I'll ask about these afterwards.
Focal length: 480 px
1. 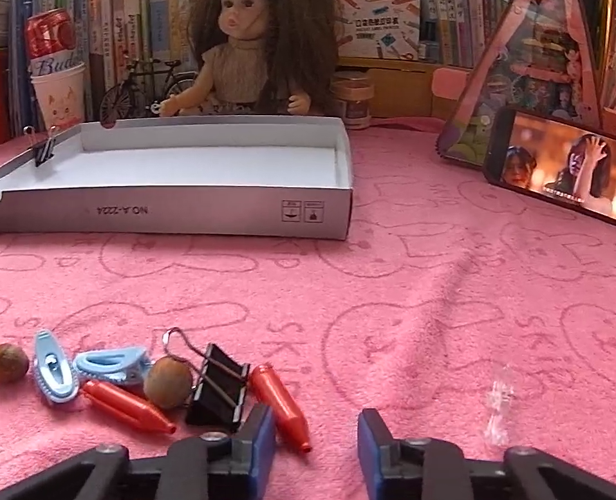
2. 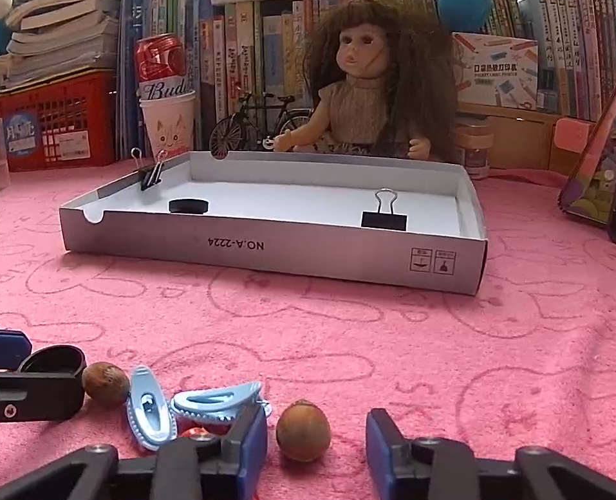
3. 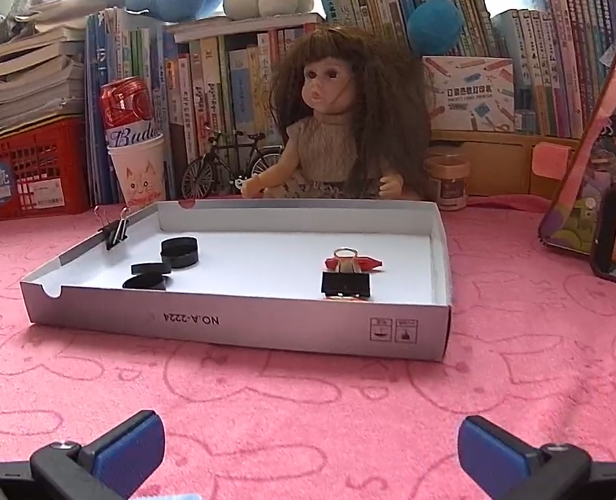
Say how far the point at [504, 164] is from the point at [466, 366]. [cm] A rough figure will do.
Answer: 39 centimeters
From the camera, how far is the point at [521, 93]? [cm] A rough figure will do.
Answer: The depth is 55 centimeters.
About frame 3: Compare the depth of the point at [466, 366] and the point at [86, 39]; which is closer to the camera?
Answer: That would be the point at [466, 366].
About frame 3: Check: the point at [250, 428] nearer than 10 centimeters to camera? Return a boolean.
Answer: False
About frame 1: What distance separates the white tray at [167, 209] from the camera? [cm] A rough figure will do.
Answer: It's 31 centimeters away.
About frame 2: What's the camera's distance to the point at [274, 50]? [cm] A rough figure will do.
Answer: The camera is 66 centimeters from the point at [274, 50].
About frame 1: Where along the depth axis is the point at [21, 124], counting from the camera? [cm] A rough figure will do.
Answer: It's about 64 centimeters away.
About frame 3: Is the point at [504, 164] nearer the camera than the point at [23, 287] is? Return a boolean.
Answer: False
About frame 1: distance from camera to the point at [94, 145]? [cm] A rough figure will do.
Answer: Depth: 51 centimeters.
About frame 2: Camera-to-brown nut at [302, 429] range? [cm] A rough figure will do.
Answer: I'd estimate 15 centimeters.
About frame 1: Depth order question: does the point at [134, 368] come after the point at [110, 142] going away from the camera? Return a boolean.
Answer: False
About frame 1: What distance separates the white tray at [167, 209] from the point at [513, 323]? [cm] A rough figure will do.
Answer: roughly 22 centimeters
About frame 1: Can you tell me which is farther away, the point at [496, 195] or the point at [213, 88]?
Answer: The point at [213, 88] lies farther out.
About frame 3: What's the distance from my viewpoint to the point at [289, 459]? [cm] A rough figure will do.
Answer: I'd say 20 centimeters.
